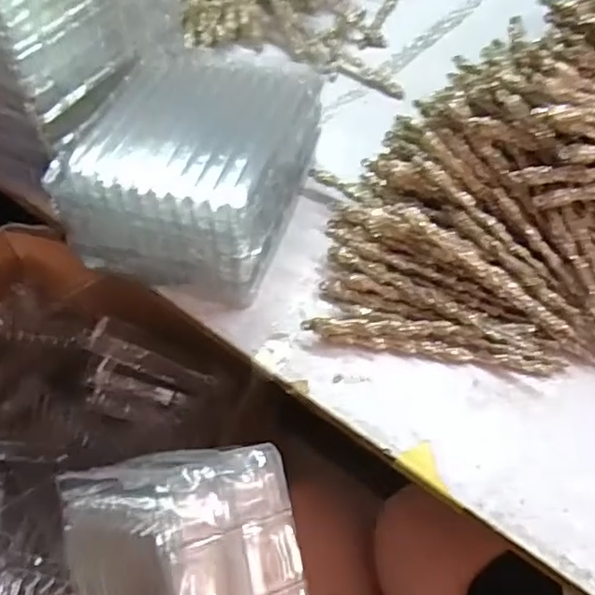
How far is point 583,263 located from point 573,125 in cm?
8.9

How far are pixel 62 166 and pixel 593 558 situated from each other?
40.8 cm

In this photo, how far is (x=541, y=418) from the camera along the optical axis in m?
0.397

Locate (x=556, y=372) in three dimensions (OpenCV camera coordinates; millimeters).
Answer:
(174, 51, 408)

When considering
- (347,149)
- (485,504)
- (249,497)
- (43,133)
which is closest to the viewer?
(249,497)

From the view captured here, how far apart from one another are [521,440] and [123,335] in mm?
521

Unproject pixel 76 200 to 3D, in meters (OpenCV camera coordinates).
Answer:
(-0.150, -0.066, 0.412)

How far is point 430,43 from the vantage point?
2.064 ft

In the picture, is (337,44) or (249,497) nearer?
(249,497)

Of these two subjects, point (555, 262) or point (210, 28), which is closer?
point (555, 262)

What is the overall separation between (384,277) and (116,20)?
0.924ft

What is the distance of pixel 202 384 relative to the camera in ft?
2.184

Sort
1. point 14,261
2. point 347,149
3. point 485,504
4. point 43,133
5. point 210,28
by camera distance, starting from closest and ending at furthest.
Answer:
point 485,504
point 43,133
point 347,149
point 210,28
point 14,261

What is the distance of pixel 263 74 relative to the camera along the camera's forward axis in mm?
479

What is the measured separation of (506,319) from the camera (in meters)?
0.426

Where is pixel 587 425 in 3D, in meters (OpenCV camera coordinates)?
(0.187, 0.083, 0.393)

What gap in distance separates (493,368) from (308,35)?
15.69 inches

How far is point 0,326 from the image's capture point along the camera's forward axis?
0.717 metres

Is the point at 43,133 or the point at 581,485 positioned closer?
the point at 581,485

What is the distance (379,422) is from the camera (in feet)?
1.287

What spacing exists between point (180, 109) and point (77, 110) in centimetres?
7.7

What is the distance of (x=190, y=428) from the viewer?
0.665 metres

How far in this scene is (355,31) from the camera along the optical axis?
636 millimetres
